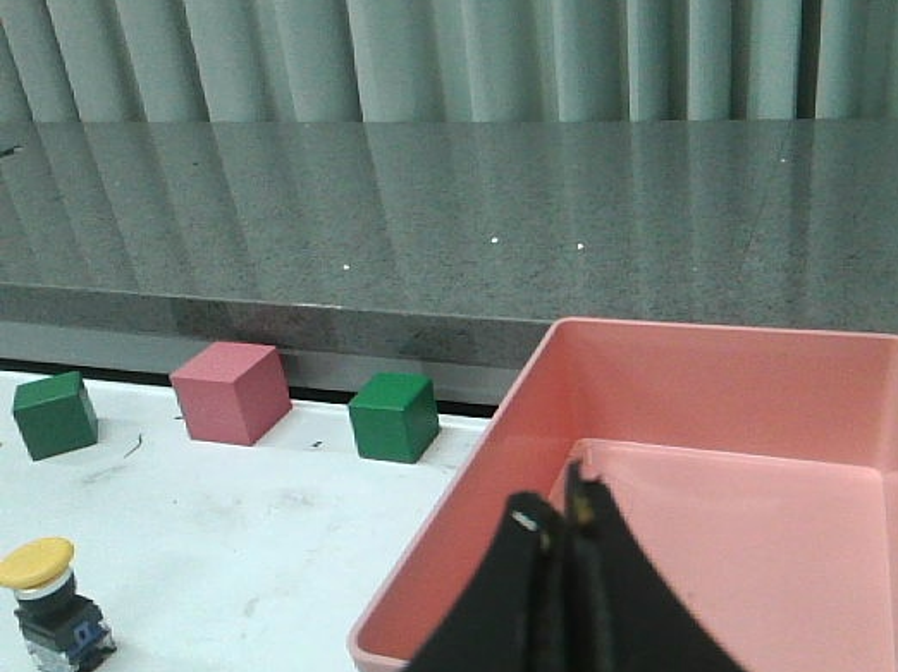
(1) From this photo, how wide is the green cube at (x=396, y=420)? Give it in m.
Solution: approximately 0.07 meters
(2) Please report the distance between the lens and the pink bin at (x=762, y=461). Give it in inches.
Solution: approximately 24 inches
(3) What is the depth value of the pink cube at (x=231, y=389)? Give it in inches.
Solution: approximately 26 inches
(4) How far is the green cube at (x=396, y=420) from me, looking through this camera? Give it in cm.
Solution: approximately 63 centimeters
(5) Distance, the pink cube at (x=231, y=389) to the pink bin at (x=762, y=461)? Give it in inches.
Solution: approximately 16 inches
